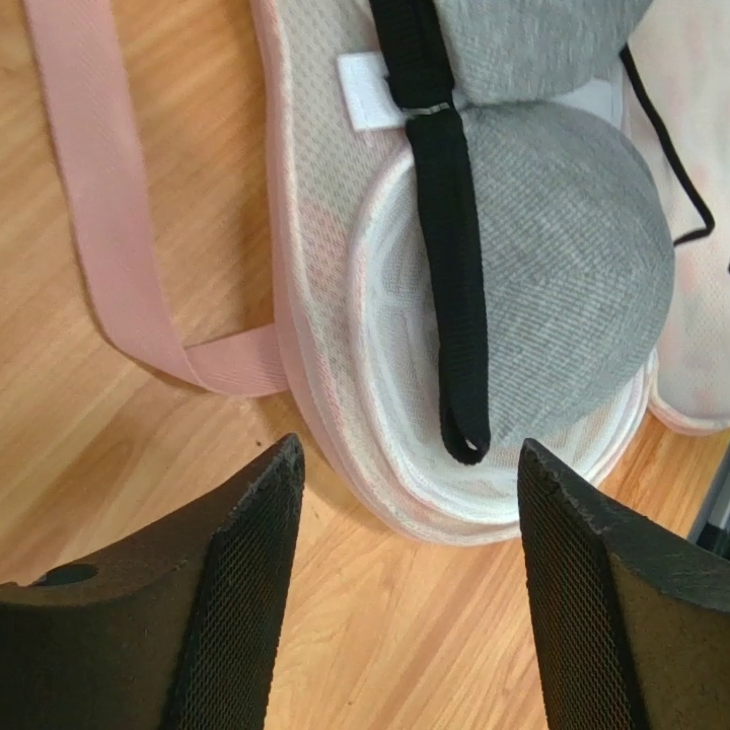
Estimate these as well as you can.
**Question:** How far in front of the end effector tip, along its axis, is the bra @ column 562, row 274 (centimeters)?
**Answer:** 8.2

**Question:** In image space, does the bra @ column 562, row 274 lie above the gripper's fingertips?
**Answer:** yes

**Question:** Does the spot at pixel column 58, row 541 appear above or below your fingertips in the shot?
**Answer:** below

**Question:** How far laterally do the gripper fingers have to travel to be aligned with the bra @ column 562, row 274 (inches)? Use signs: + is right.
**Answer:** 1.9

